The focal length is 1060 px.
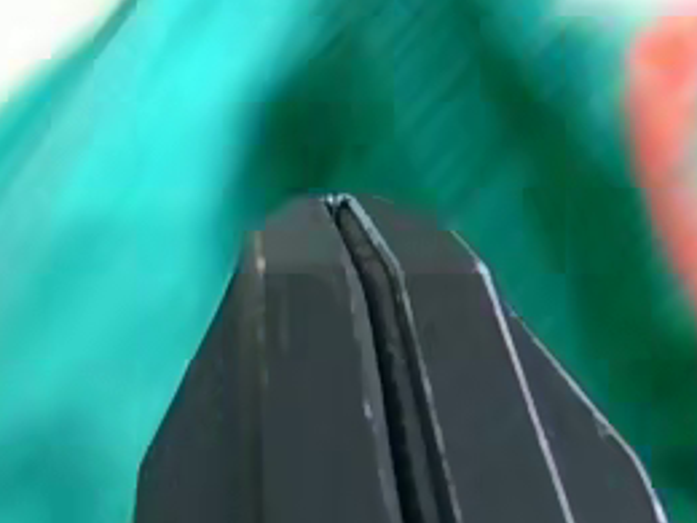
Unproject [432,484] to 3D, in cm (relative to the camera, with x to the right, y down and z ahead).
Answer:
(0.5, 1.3, 6.4)

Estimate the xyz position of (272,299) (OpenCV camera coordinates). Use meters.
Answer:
(-0.005, 0.002, 0.072)

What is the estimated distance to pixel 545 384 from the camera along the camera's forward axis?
0.232 ft

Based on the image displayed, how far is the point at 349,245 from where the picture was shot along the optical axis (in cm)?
8.0

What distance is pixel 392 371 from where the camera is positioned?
70 mm

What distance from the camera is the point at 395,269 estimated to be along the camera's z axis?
2.99 inches

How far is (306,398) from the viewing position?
0.216ft

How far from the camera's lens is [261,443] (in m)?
0.063

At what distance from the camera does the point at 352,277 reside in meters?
0.075

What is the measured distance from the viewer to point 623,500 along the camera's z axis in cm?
6.6

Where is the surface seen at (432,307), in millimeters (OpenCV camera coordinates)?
(5, 3, 73)

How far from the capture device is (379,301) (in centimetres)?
7.4

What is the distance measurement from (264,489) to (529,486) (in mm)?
15
